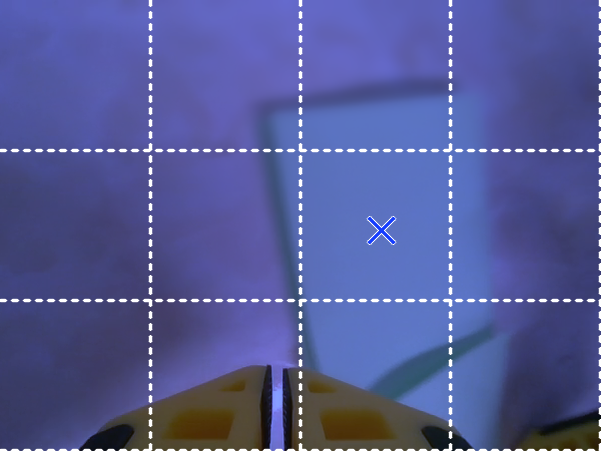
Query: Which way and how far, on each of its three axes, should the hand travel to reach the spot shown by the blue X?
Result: 0.038 metres to the right / 0.013 metres up / 0.063 metres forward
